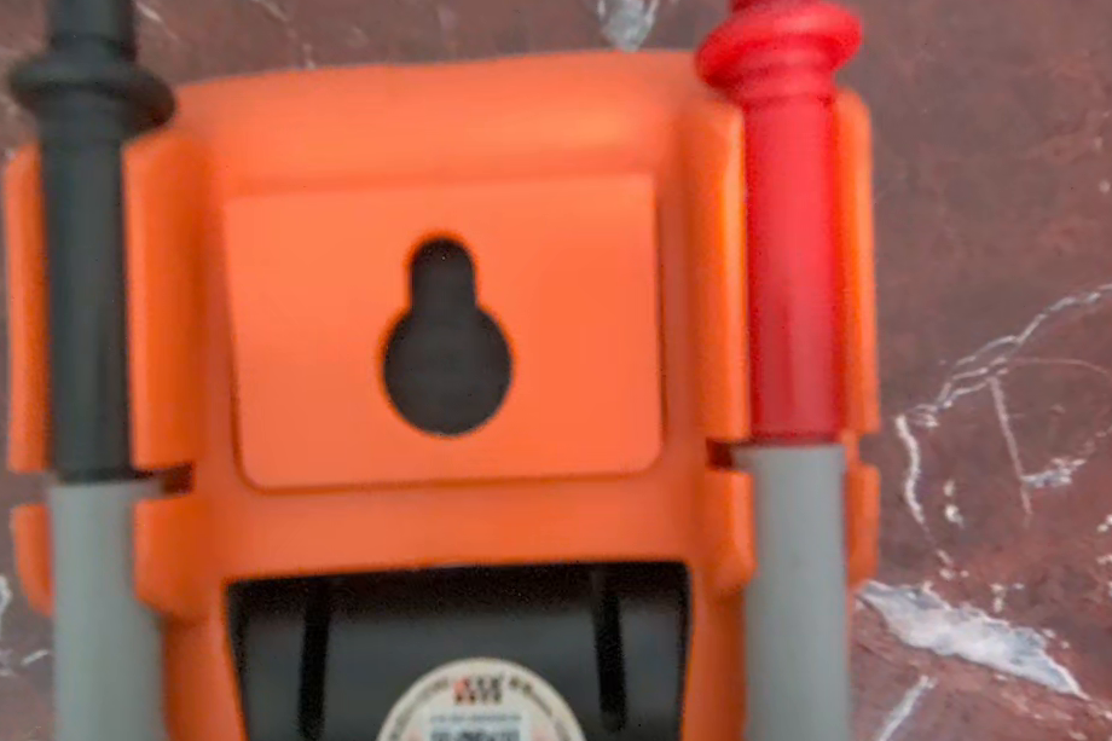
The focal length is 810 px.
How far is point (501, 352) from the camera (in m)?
0.074
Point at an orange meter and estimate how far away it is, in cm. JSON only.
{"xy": [444, 307], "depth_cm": 7.4}
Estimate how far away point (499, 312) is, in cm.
7.3
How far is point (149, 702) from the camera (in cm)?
7.1
